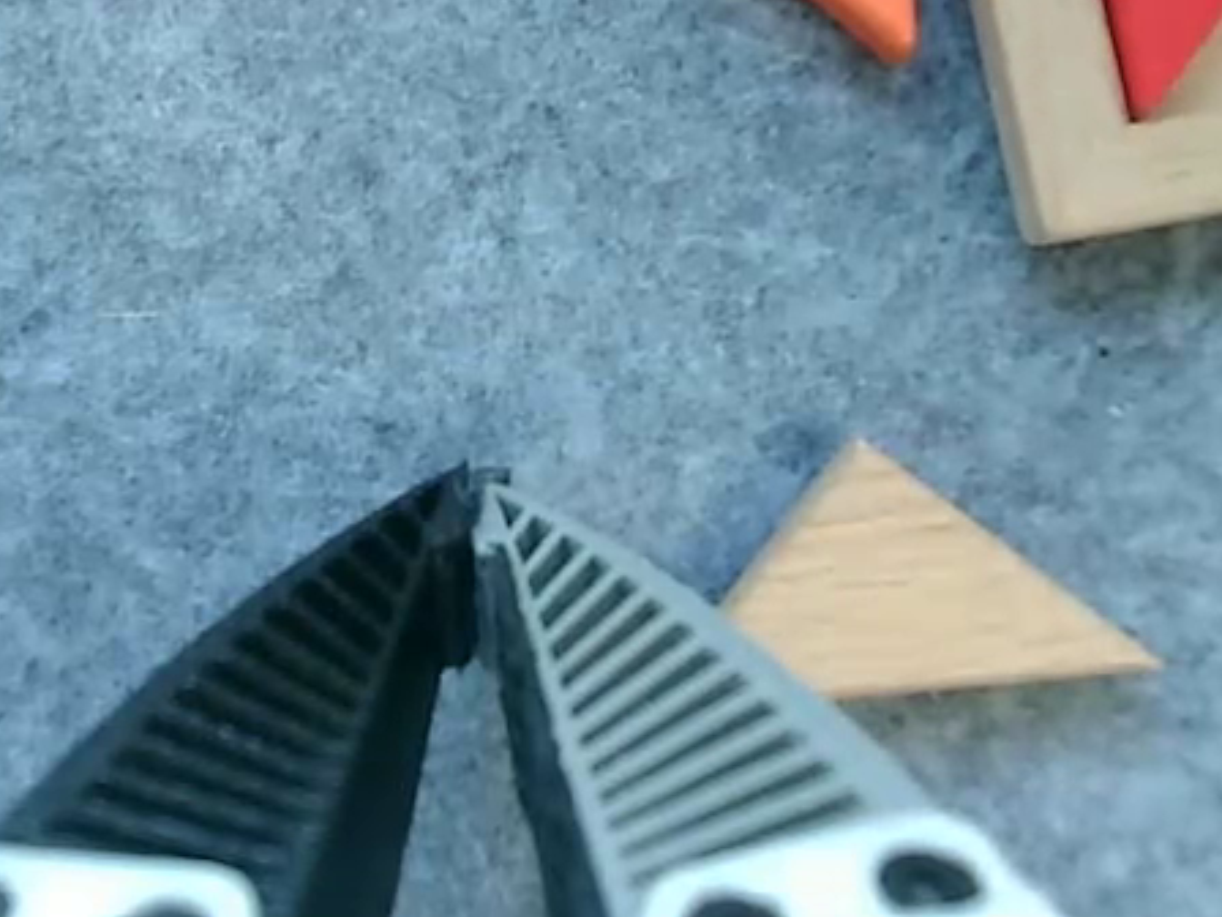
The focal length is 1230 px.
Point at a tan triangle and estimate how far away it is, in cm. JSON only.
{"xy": [876, 590], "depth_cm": 11.5}
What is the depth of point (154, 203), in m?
0.134
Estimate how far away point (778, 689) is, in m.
0.092
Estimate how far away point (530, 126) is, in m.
0.129
